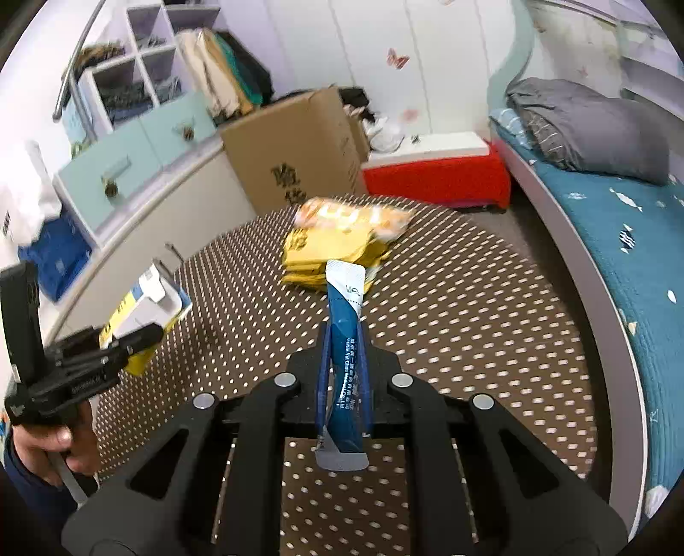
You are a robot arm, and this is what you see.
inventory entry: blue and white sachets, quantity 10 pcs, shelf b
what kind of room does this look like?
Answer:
it looks like a bedroom, with a bed on the right and shelves of clothes on the left.
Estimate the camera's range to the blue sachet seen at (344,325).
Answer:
Somewhere near 111 millimetres.
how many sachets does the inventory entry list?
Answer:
10 pcs
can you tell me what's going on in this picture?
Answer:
a gripper is holding a slim blue and white packet over a table with some yellow packets on it, while a hand holds another gripper device at the left.
